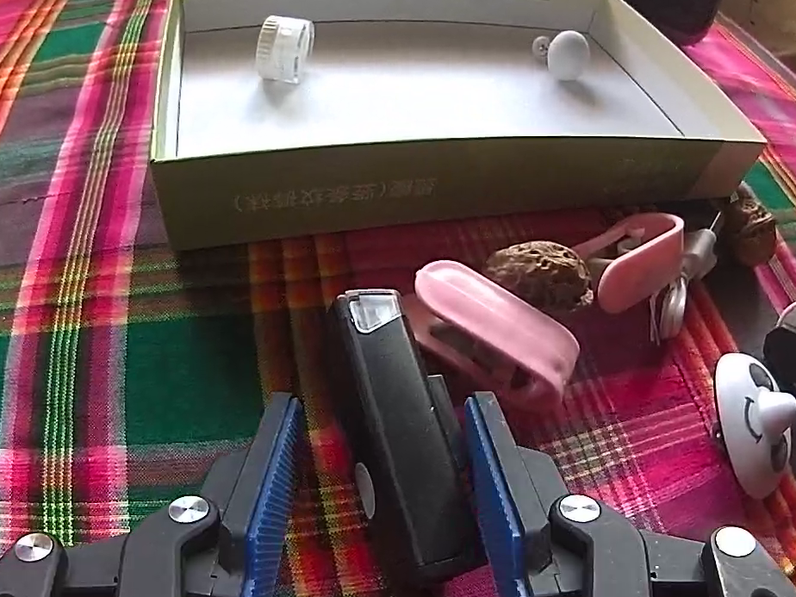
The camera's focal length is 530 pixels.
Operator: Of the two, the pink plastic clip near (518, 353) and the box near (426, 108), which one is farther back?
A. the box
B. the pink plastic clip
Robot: A
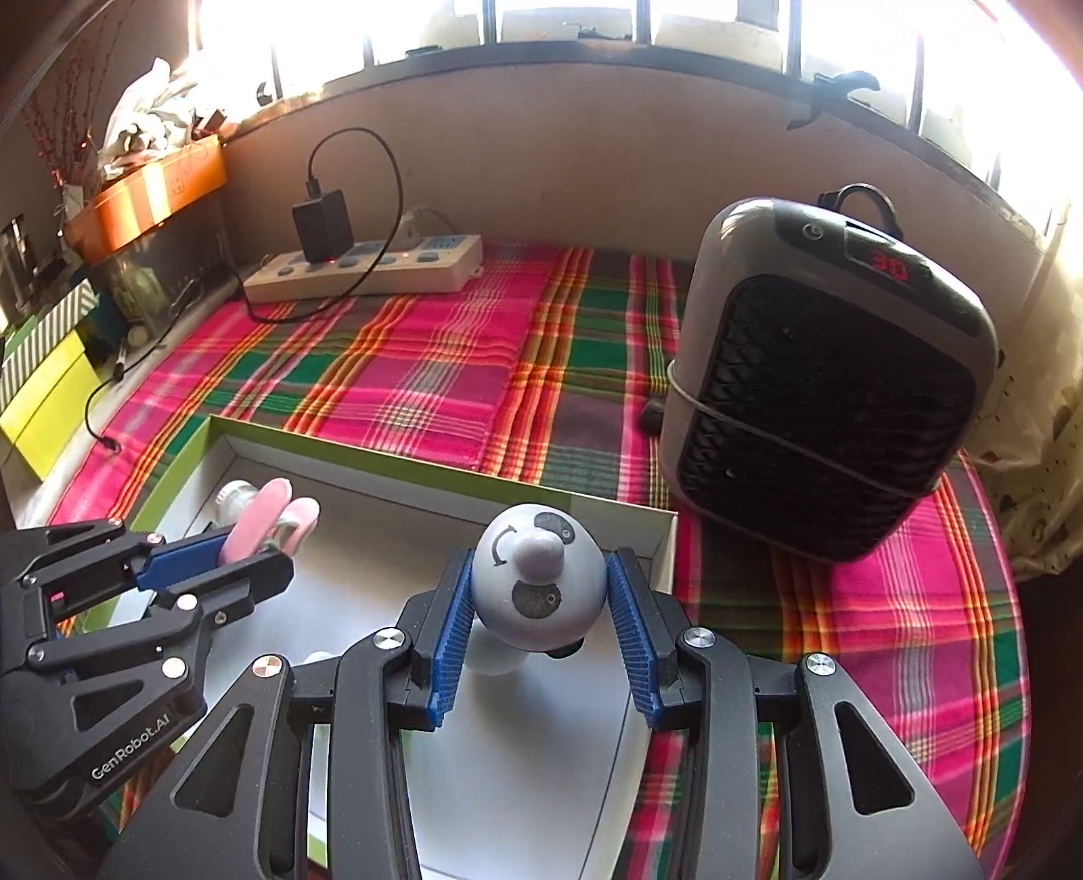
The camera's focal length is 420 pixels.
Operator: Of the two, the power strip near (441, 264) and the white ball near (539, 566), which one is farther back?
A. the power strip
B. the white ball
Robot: A
